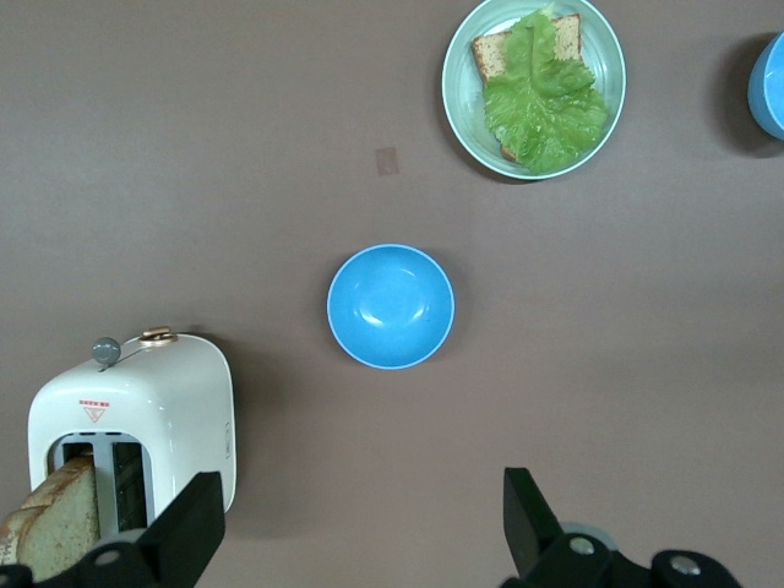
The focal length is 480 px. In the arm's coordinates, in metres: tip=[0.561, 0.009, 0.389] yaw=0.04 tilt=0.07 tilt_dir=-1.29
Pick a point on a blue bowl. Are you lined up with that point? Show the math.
Blue bowl: pixel (390, 306)
Spot straight below the gripper: (381, 301)
Error right in the image ≈ 0.010 m
Error up in the image ≈ -0.006 m
Image right, in the arm's axes = (cos(yaw), sin(yaw)) = (cos(0.04), sin(0.04)) = (0.999, 0.040)
Image up, in the arm's axes = (-sin(yaw), cos(yaw)) = (-0.040, 0.999)
Move = error right · image right + error up · image up = 0.010 · (0.999, 0.040) + (-0.006) · (-0.040, 0.999) = (0.010, -0.006) m
New position = tip + move = (0.561, 0.009) + (0.010, -0.006) = (0.571, 0.003) m
Length of the move = √(0.010² + (-0.006)²) = 0.012 m
Lined up (within 0.02 m)? 0.012 < 0.02, so yes
